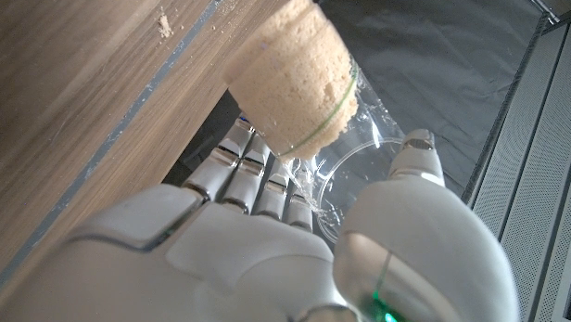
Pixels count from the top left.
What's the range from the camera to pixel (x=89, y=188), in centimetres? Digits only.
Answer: 26.9
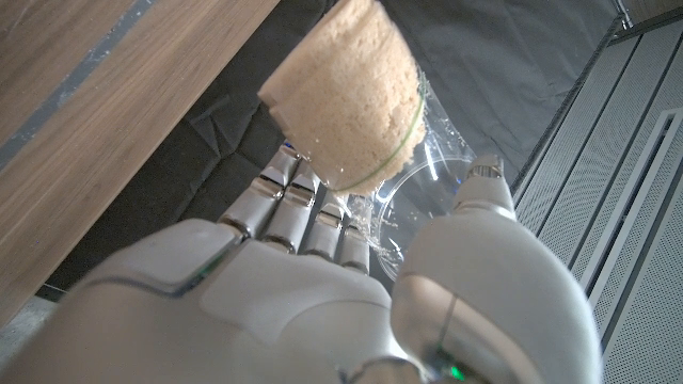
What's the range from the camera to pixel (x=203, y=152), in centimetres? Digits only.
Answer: 50.1
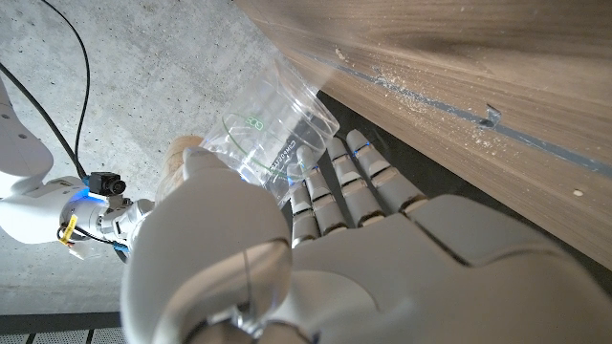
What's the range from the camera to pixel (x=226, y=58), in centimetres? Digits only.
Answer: 78.9
